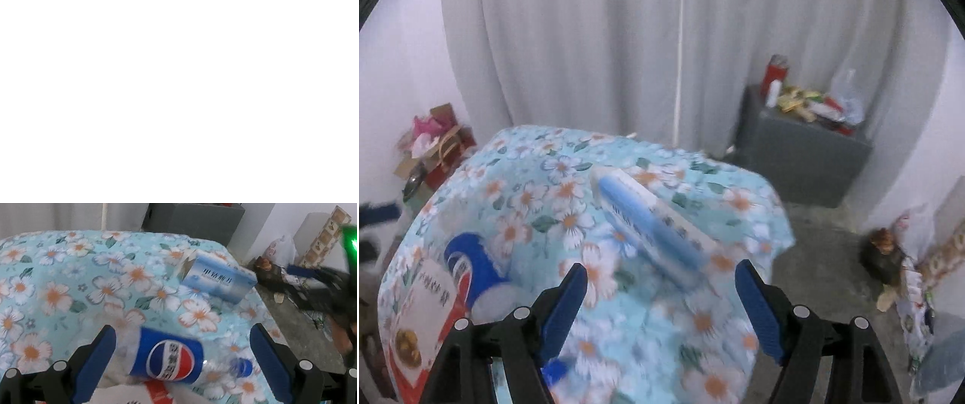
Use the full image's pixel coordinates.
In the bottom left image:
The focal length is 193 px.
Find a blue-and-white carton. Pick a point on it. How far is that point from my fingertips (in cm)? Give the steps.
Where the fingertips would meet: pixel (183, 328), depth ≈ 13.1 cm
Blue-and-white carton: pixel (218, 281), depth ≈ 35.0 cm
Forward = object depth - fingertip depth = 35.0 - 13.1 = 21.9 cm
Right of the fingertips ≈ 6.5 cm
Down from the fingertips ≈ -2.8 cm
Distance = √(forward² + right² + down²) = √(21.9² + 6.5² + (-2.8)²) = 23.0 cm
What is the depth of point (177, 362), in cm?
19.1
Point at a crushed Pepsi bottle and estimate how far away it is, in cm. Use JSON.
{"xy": [173, 361], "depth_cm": 19.0}
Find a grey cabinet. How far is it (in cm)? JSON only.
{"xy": [192, 215], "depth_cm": 100.2}
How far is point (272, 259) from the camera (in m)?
1.416
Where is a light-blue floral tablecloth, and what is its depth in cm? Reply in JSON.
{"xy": [36, 278], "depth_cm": 26.6}
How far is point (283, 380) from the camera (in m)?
0.070
